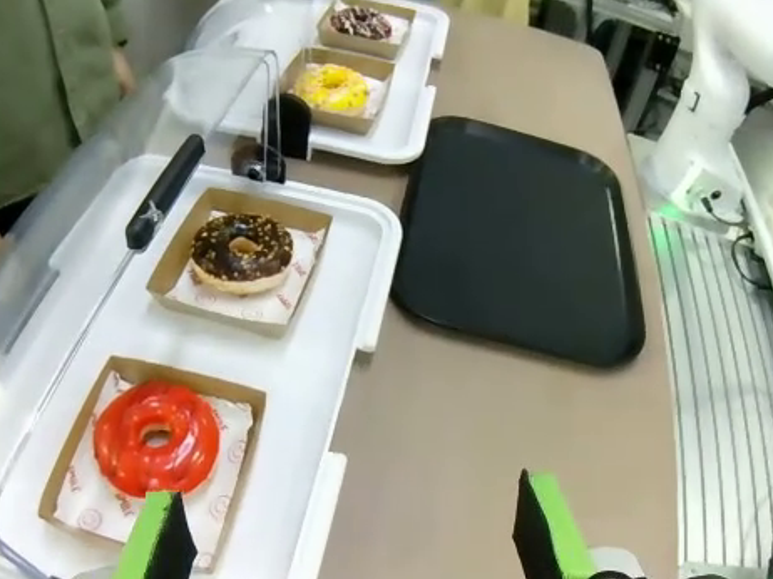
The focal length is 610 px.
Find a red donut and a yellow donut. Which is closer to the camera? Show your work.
Red donut: at (141, 464), depth ≈ 40.2 cm
Yellow donut: at (330, 87), depth ≈ 72.5 cm
Compare the depths: 40.2 < 72.5
Closer to the camera: red donut
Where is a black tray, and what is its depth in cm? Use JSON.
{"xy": [516, 255], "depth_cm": 60.7}
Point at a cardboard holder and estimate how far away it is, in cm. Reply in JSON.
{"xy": [303, 220], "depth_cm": 58.3}
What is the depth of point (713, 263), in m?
0.837
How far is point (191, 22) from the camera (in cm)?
117.2
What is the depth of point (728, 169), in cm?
84.7
